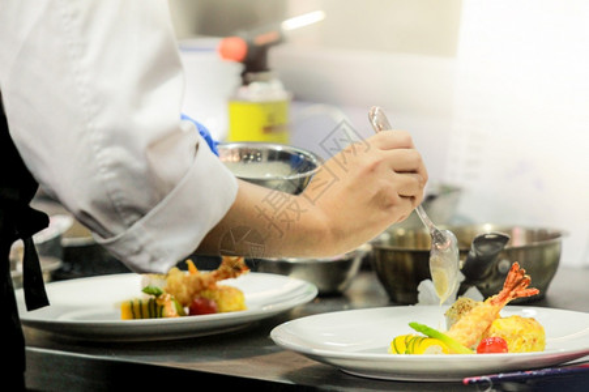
Compare the depth of the plated food at (479,326) and the yellow gas canister at (260,111); which is closer to the camera? Format: JSON
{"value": "plated food"}

Compare the depth of the fried shrimp at (491,307) and the white plate at (111,290); which is closer to the camera? Format: JSON
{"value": "fried shrimp"}

Bigger object, the plated food at (479,326) or the white plate at (111,290)? answer pls
Format: JSON
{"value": "white plate"}

narrower than 0.1m, the yellow gas canister at (260,111)? Format: JSON
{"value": true}

